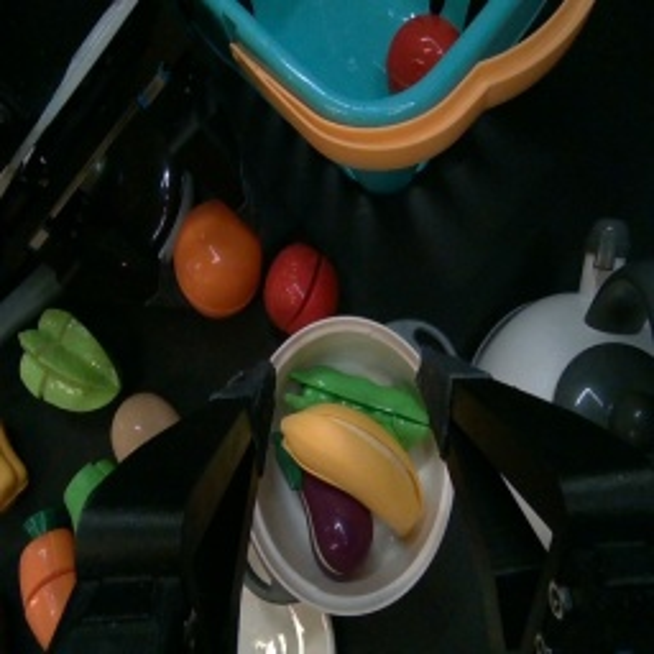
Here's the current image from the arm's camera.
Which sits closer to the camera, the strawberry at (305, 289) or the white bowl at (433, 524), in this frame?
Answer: The white bowl is in front.
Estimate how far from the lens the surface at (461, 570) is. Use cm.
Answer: The camera is 23.6 cm from the surface at (461, 570).
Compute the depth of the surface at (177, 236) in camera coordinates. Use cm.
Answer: Estimated at 27.4 cm.
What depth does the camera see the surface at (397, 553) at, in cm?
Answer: Somewhere near 23.3 cm.
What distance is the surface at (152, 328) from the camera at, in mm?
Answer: 312 mm, roughly.
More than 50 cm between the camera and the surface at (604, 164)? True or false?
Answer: False.
